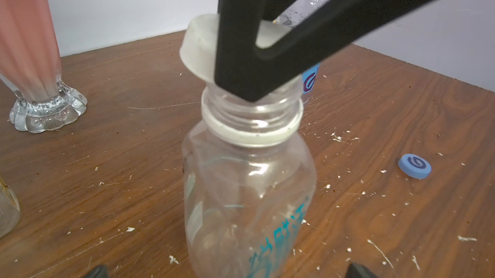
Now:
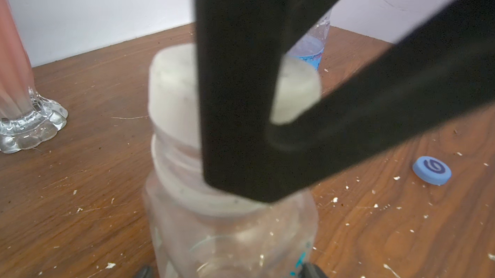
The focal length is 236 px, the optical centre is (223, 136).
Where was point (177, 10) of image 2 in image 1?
[186, 14]
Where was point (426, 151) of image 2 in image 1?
[411, 150]
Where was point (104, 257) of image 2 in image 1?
[125, 222]
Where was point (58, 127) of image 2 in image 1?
[79, 113]
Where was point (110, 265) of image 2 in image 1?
[130, 229]
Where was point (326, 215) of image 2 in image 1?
[320, 199]
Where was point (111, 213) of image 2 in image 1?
[130, 187]
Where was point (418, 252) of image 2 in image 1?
[397, 232]
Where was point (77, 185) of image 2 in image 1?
[98, 162]
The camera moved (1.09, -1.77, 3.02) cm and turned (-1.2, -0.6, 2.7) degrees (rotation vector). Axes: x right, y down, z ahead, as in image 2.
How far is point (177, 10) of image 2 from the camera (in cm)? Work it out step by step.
Same point in image 1: (186, 14)
Lens distortion: small, but non-square pixels can throw off triangulation
Estimated depth ≈ 58.2 cm
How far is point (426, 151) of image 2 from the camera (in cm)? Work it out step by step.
Same point in image 1: (411, 150)
Lens distortion: small
Without the rotation = (411, 150) rotated by (1.2, 0.6, -2.7) degrees = (415, 136)
Parallax in y = 136 - 151 = -15 px
Pixels from centre = 136 - 136 = 0 px
Depth = (focal length · move down - pixels from centre · move ahead) / parallax = (236 · (-1.77) - 0 · 3.02) / (-15) = (-417.72 - 0) / (-15) = -417.72 / (-15) = 27.8 cm
